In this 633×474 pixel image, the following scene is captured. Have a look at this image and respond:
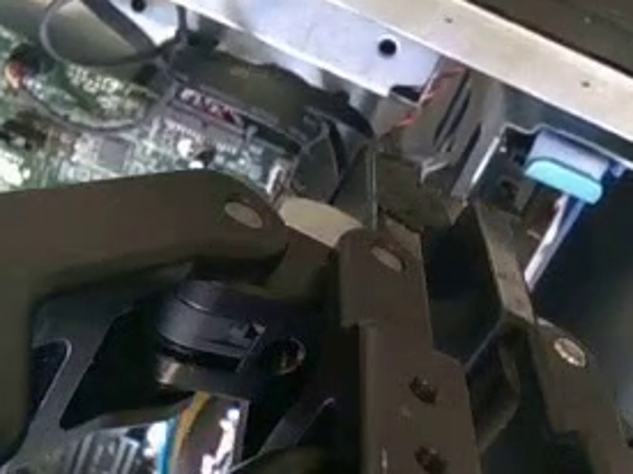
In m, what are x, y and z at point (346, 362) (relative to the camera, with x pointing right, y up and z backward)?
(0.003, -0.013, -0.094)

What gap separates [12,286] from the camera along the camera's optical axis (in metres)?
0.083

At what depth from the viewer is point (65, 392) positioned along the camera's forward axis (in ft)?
0.304

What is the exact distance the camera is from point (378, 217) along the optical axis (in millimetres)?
137

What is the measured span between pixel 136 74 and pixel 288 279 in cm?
25.4

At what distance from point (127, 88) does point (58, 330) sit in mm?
268

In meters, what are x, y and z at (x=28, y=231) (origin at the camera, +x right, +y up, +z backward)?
(-0.028, 0.001, -0.090)

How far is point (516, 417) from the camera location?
0.111 metres

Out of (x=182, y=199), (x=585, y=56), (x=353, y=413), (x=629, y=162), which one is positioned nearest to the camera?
(x=353, y=413)

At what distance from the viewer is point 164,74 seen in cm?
34.1

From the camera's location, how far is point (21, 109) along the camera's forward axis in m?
0.355

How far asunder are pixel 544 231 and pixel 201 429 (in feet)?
0.519

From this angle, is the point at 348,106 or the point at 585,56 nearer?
the point at 585,56

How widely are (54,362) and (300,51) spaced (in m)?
0.167

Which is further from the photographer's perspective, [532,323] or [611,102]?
[611,102]

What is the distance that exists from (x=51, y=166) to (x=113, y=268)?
0.286 meters

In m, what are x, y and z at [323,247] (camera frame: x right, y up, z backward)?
(0.001, -0.001, -0.118)

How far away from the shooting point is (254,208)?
0.113 metres

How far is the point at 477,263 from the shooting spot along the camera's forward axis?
0.138 m

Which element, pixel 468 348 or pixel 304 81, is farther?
pixel 304 81

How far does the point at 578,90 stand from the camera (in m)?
0.167

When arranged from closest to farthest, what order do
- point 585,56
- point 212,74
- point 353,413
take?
point 353,413
point 585,56
point 212,74
